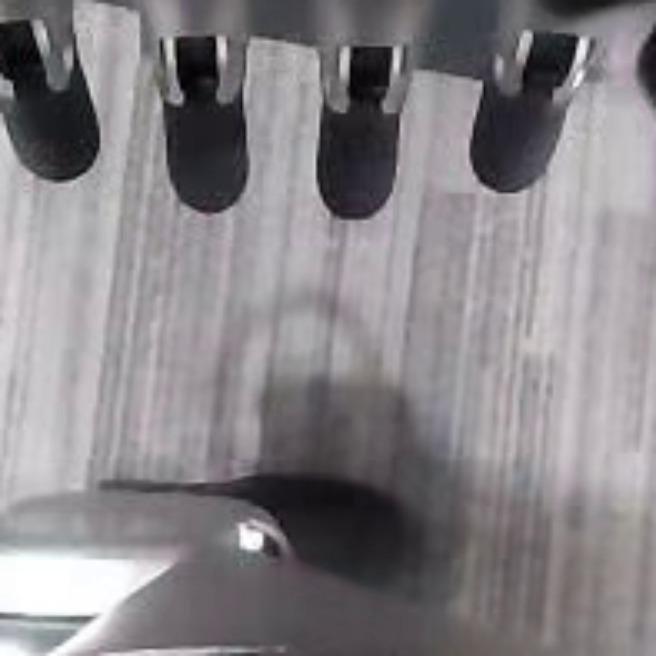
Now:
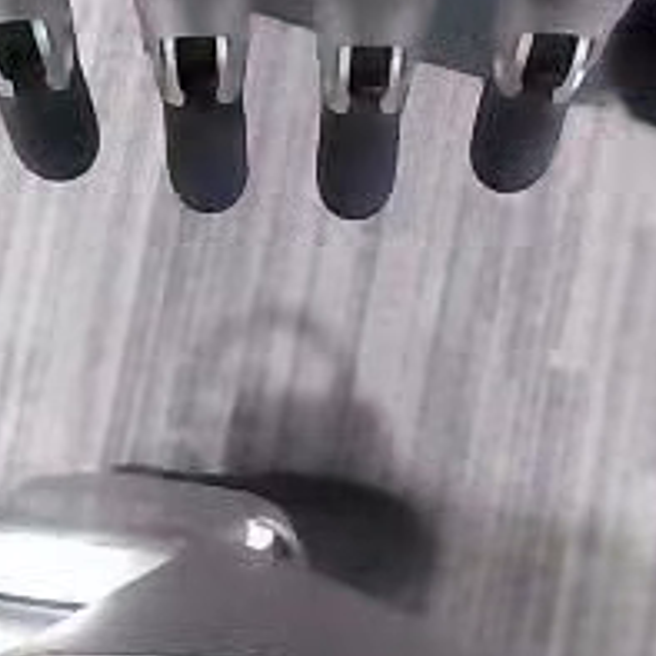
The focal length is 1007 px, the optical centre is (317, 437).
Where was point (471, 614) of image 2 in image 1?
[462, 601]
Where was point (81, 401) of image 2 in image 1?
[62, 422]
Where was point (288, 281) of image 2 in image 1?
[257, 291]
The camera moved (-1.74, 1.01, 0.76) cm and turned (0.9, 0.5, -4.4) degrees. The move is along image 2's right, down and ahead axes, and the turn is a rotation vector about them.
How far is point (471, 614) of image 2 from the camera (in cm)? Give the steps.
In image 1: (462, 601)
Lens distortion: small
Corrected for the turn = (462, 601) rotated by (-0.9, -0.5, 4.4) degrees = (440, 627)
Disparity in x = 440 - 471 = -31 px
Pixels from centre = 440 - 317 = 123 px
Depth = (focal length * move right - pixels from centre * move ahead) / disparity = (1007 * (-1.74) - 123 * 0.76) / (-31) = (-1752.18 - 93.48) / (-31) = -1845.66 / (-31) = 59.5 cm
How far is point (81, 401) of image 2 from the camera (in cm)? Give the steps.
In image 1: (62, 422)
Lens distortion: small
Corrected for the turn = (62, 422) rotated by (-0.9, -0.5, 4.4) degrees = (54, 418)
Disparity in x = 54 - 81 = -27 px
Pixels from centre = 54 - 317 = -263 px
Depth = (focal length * move right - pixels from centre * move ahead) / disparity = (1007 * (-1.74) - (-263) * 0.76) / (-27) = (-1752.18 - (-199.88)) / (-27) = -1552.3 / (-27) = 57.5 cm
